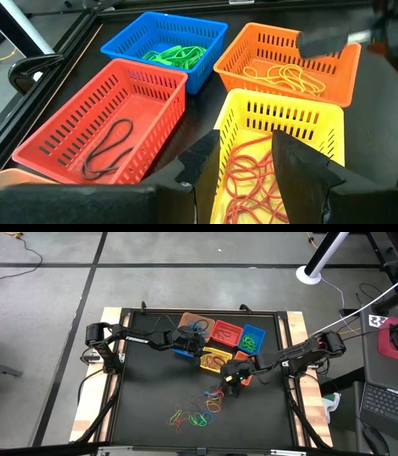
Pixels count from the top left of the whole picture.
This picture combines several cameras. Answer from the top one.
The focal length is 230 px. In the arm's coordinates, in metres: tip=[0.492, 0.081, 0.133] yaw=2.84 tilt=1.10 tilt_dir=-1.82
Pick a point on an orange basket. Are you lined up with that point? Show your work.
Orange basket: at (289, 61)
Spot straight below the gripper: (254, 220)
Offset right in the image ≈ 0.069 m
Offset up in the image ≈ 0.213 m
Image right, in the arm's axes = (cos(yaw), sin(yaw)) = (cos(2.84), sin(2.84)) = (-0.955, 0.297)
Image up, in the arm's axes = (-sin(yaw), cos(yaw)) = (-0.297, -0.955)
Move = offset right × image right + offset up × image up = 0.069 × (-0.955, 0.297) + 0.213 × (-0.297, -0.955) = (-0.129, -0.183) m
Target = tip + move = (0.492, 0.081) + (-0.129, -0.183) = (0.363, -0.102) m
Distance to move = √((-0.129)² + (-0.183)²) = 0.224 m
Lined up (within 0.02 m)? 0.224 ≥ 0.02, so no
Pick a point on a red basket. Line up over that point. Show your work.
Red basket: at (98, 122)
Spot straight below the gripper: (254, 220)
Offset right in the image ≈ -0.185 m
Offset up in the image ≈ 0.113 m
Image right, in the arm's axes = (cos(yaw), sin(yaw)) = (cos(2.84), sin(2.84)) = (-0.955, 0.297)
Image up, in the arm's axes = (-sin(yaw), cos(yaw)) = (-0.297, -0.955)
Move = offset right × image right + offset up × image up = -0.185 × (-0.955, 0.297) + 0.113 × (-0.297, -0.955) = (0.143, -0.163) m
Target = tip + move = (0.492, 0.081) + (0.143, -0.163) = (0.635, -0.082) m
Distance to move = √(0.143² + (-0.163)²) = 0.217 m
Lined up to begin with (within 0.02 m)? 0.217 ≥ 0.02, so no
